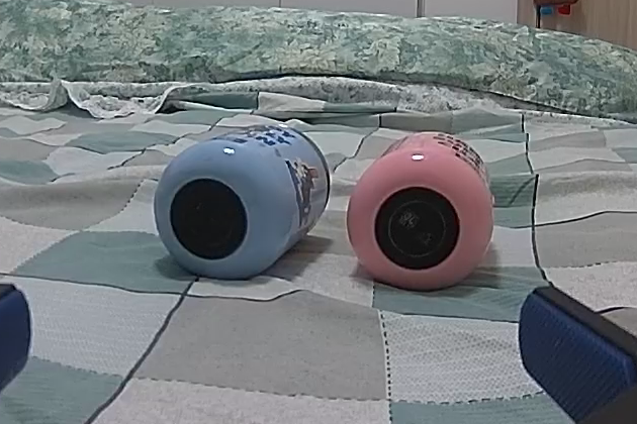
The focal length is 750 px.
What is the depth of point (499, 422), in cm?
23.9
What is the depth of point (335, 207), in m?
0.572
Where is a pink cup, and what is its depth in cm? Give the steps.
Pixel: (425, 207)
Opposite edges: (348, 211), (492, 211)
Apparent span = 492 - 348 = 144 px
Actual span ≈ 7.9 cm
Distance from the camera = focal length × actual span / apparent span = 750 × 7.9 / 144 = 41.1 cm
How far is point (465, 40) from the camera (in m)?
1.142
